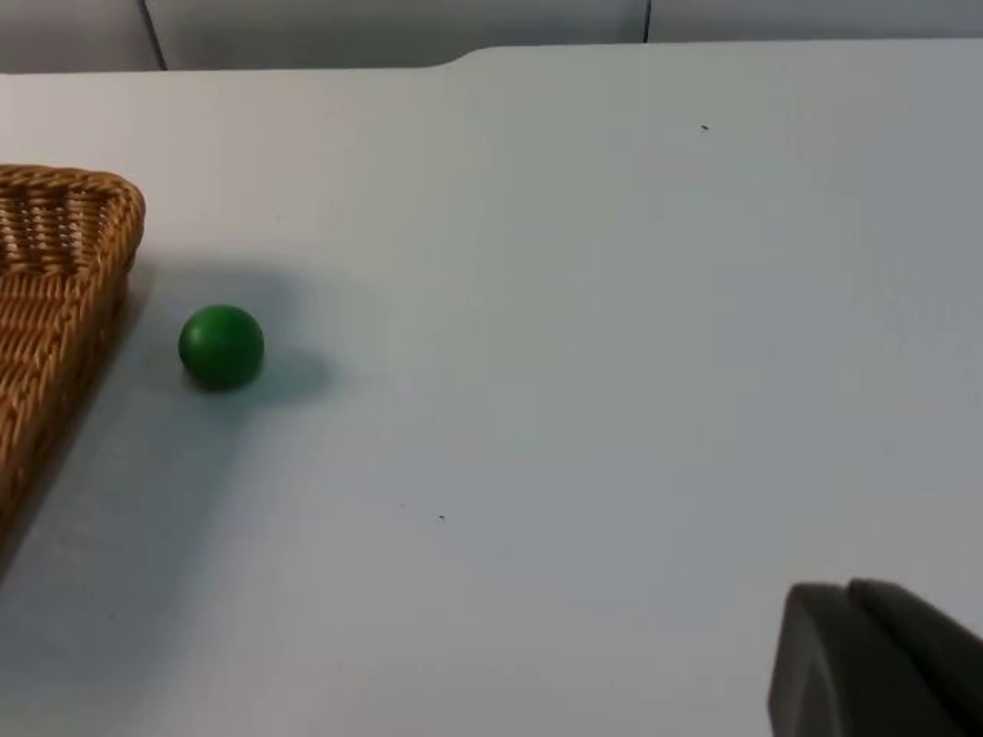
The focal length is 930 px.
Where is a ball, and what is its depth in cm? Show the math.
Pixel: (223, 346)
Endpoints: (221, 304), (221, 392)
Size in the image = 392 - 304 = 88 px
True size ≈ 4.6 cm
Depth = focal length · true size / size in the image = 930 · 4.6 / 88 = 48.6 cm
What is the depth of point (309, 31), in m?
0.76
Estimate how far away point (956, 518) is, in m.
0.44
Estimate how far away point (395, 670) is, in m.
0.40
